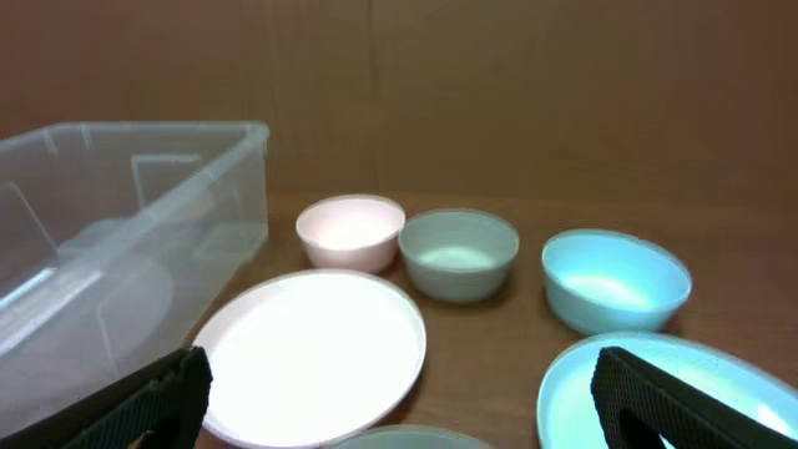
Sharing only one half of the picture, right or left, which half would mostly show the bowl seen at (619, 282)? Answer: Right
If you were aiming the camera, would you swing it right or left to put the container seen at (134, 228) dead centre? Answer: Left
